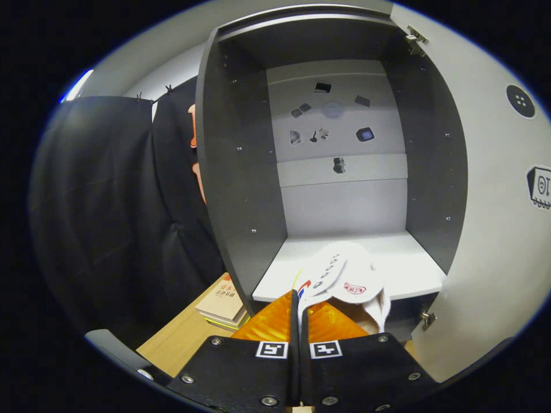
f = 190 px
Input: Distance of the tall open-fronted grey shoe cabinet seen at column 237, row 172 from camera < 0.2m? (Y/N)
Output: N
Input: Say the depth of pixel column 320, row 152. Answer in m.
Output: About 0.45m.
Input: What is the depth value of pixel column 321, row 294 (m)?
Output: 0.12m from the camera.
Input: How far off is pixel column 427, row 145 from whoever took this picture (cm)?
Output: The depth is 25cm.
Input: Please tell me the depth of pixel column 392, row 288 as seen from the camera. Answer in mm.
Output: Its depth is about 215mm.
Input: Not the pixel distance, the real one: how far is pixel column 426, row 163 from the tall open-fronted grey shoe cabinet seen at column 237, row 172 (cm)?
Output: About 36cm, straight-line.
